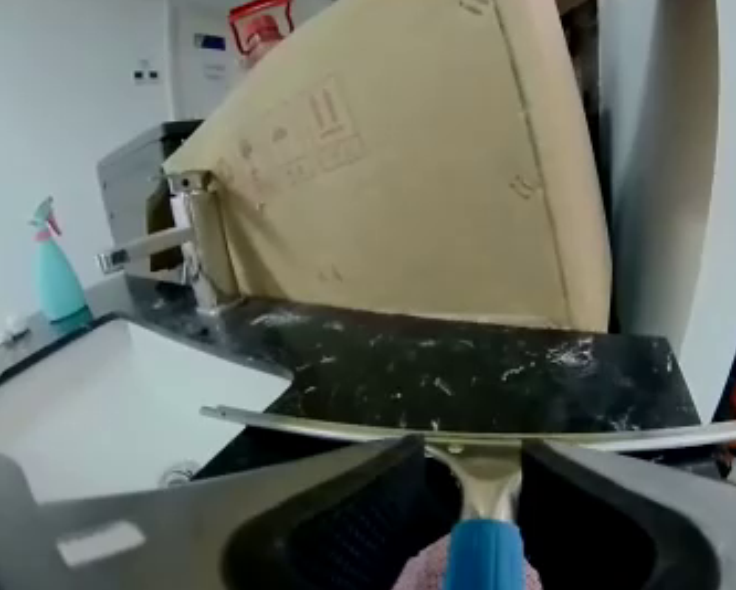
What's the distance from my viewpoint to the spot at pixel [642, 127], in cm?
It's about 58.7cm away.
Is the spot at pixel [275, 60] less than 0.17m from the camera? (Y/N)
N
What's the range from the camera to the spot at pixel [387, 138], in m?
It's 0.237m away.
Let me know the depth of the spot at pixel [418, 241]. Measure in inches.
Close to 10.9in.
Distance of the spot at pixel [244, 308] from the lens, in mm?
436mm, roughly.
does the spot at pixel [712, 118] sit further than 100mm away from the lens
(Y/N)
Y
